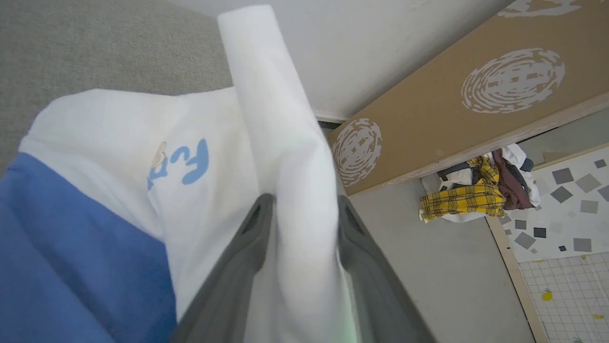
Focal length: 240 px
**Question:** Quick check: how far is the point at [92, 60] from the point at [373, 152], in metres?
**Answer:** 0.639 m

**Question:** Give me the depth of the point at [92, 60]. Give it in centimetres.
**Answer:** 17.2 cm

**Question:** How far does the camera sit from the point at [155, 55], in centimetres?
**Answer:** 21.0 cm

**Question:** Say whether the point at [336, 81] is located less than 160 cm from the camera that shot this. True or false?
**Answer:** true

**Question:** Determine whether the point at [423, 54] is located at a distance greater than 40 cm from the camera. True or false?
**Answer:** true

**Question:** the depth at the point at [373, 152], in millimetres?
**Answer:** 693 mm

